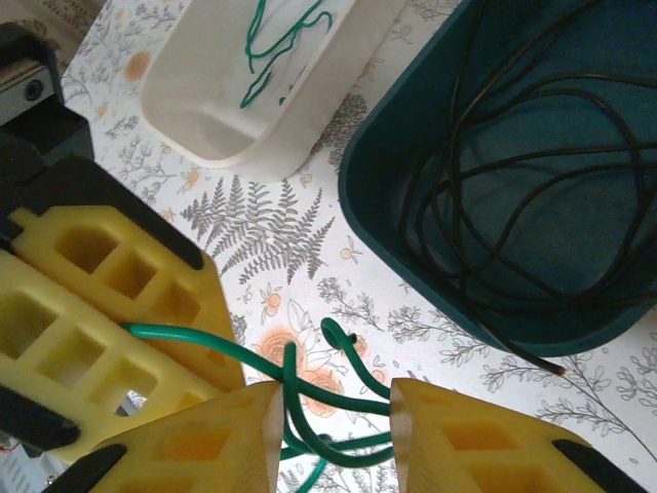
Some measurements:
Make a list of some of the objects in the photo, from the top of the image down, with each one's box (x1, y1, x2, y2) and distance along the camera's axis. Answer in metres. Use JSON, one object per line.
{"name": "white plastic container", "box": [140, 0, 405, 182], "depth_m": 0.367}
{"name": "dark teal plastic bin", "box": [339, 0, 657, 356], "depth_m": 0.229}
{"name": "black cable", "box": [399, 0, 657, 374], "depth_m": 0.263}

